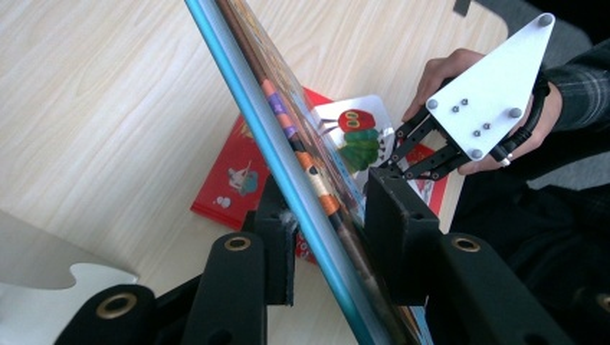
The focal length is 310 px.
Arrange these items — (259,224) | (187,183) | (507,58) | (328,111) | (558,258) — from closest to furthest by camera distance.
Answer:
(259,224) → (507,58) → (187,183) → (328,111) → (558,258)

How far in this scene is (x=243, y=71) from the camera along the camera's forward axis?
0.266 ft

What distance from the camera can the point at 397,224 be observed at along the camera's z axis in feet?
0.261

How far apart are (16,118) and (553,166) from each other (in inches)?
28.83

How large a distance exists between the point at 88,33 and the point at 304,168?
36.8 cm

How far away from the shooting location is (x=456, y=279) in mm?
61

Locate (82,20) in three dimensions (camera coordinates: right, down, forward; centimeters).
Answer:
(-23.7, -16.2, 33.0)

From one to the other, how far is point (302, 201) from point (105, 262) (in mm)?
275

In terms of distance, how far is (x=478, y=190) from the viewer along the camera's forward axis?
0.441 meters

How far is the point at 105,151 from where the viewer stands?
0.302 metres

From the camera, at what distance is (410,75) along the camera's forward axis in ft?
1.322

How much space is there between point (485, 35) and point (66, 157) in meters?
0.546

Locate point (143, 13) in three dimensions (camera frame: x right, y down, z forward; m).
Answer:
(-0.181, -0.178, 0.347)

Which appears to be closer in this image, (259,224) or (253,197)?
(259,224)

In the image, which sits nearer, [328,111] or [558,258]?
[328,111]

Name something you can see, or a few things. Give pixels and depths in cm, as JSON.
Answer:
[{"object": "red flat book", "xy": [238, 176], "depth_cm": 31.3}]

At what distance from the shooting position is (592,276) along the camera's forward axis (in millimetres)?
361

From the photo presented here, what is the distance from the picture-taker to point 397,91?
15.45 inches
